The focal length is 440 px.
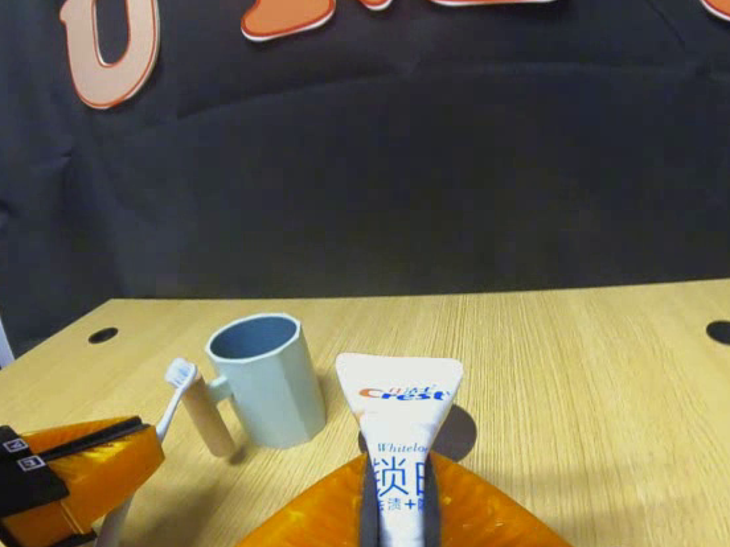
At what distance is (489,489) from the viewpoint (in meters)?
0.112

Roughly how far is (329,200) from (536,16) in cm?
32.3

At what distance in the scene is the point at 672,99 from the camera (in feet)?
1.001

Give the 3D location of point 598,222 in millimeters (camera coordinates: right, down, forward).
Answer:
(251, -63, 404)

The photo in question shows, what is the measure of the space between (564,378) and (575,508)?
0.138m

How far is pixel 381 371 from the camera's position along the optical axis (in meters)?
0.175

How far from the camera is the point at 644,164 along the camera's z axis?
0.353 m

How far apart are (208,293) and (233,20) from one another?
0.445 m

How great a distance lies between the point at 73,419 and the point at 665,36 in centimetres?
74.7

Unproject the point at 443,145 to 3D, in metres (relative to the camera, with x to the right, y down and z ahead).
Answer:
(0.080, -0.149, 0.412)

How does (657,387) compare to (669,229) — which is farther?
(669,229)

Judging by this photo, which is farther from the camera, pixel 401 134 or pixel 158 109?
pixel 158 109

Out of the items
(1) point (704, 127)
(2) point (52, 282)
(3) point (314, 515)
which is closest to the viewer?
(3) point (314, 515)

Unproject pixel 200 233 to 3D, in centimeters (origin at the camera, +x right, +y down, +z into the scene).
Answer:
(-23.5, -6.5, 56.9)

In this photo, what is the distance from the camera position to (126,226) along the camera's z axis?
615mm

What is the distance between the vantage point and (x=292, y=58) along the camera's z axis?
40.6 cm

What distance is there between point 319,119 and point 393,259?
20.4cm

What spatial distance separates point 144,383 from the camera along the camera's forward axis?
1.312 ft

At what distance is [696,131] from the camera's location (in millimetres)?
312

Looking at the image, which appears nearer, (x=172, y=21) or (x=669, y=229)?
(x=669, y=229)

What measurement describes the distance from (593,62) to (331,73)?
0.270 metres

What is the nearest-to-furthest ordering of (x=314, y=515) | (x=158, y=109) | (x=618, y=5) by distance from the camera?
(x=314, y=515)
(x=618, y=5)
(x=158, y=109)

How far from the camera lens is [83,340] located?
52.8cm
